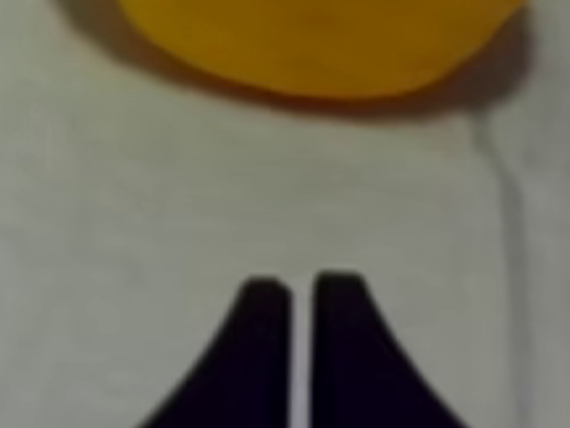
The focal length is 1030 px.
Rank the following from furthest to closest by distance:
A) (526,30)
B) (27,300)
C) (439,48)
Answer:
1. (526,30)
2. (439,48)
3. (27,300)

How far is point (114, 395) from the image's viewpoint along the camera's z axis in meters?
0.272

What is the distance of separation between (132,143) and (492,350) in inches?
5.08

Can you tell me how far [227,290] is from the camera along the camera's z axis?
29.8cm

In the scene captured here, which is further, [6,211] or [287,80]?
[287,80]

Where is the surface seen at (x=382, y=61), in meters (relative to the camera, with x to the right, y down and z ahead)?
(0.031, -0.049, 0.324)

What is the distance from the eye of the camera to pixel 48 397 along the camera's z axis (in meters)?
0.267

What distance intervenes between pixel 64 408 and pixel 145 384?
0.024 metres

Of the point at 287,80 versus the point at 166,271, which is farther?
the point at 287,80

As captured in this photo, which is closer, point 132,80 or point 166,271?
point 166,271

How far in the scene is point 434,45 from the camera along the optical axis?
1.056 feet

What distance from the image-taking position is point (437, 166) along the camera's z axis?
1.126 feet

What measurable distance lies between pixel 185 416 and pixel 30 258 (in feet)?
0.680

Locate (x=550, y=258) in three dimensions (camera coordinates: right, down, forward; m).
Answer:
(0.087, 0.015, 0.330)

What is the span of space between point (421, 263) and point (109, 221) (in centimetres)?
9.7

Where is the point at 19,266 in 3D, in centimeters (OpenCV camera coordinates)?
(-7.6, 1.6, 28.8)

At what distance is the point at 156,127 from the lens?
327mm

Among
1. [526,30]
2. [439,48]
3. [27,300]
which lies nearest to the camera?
[27,300]

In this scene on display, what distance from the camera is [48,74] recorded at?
32.8cm

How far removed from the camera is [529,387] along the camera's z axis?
301 mm

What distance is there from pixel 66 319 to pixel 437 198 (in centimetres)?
12.8

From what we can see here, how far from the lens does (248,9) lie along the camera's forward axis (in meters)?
0.304

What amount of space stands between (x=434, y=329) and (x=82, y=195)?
11.3 centimetres
